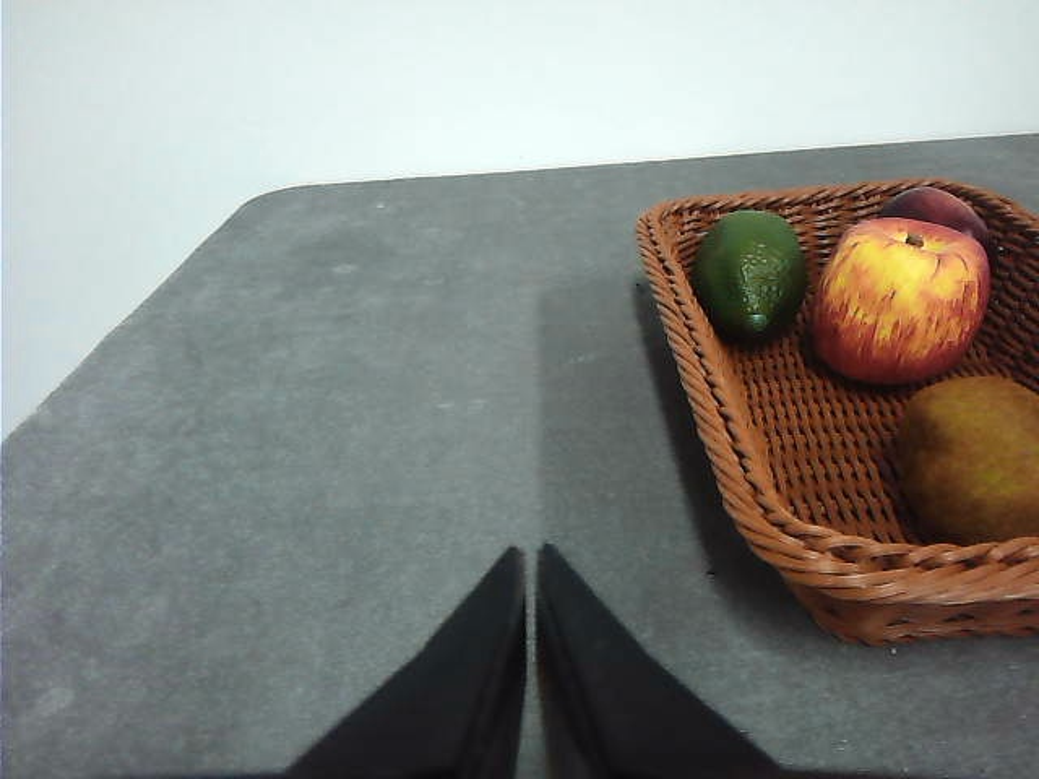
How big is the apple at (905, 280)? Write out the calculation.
Physical size ≈ 7.4 cm
Endpoints: (878, 382), (922, 221)
Apparent size = √((922 − 878)² + (382 − 221)²) = 167 px
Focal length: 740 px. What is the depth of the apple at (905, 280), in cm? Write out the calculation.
Distance = focal length × physical size ÷ apparent size = 740 × 7.4 ÷ 167 = 32.8 cm
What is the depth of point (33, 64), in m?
0.639
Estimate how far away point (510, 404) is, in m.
0.368
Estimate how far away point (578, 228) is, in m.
0.571
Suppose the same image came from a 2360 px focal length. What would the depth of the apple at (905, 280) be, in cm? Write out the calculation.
Distance = focal length × physical size ÷ apparent size = 2360 × 7.4 ÷ 167 = 104.6 cm
